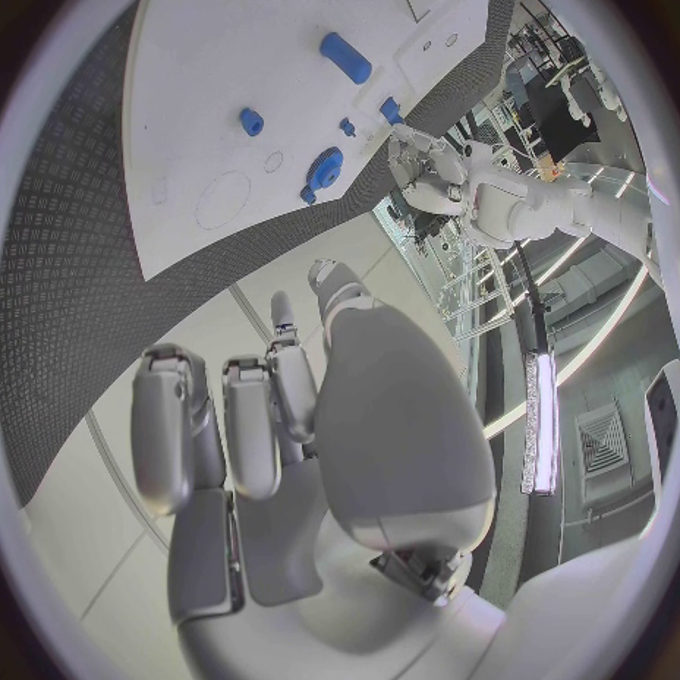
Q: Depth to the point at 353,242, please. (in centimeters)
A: Estimated at 112 cm.
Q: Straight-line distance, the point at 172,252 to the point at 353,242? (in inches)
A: That's roughly 42 in.
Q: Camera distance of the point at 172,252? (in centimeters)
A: Approximately 15 cm.
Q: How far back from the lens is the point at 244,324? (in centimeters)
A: Looks like 103 cm.
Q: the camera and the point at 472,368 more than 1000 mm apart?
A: yes
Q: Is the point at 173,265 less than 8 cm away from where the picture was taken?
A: no
